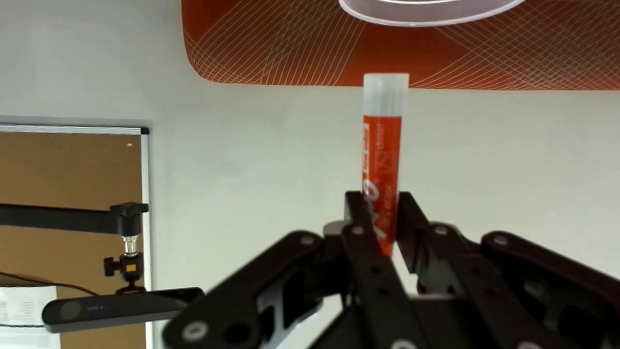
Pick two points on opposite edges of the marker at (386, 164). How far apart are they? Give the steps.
True span ≈ 1.5 cm
Opposite edges: (363, 163), (399, 165)
Apparent span = √((399 − 363)² + (165 − 163)²) = 36 px
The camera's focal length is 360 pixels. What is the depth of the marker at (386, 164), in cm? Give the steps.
Depth = focal length × true span / apparent span = 360 × 1.5 / 36 = 15.0 cm
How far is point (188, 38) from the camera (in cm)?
87.7
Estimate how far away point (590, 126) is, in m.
1.058
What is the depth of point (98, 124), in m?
1.037
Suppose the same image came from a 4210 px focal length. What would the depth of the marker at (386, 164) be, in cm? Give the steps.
Depth = focal length × true span / apparent span = 4210 × 1.5 / 36 = 175.4 cm
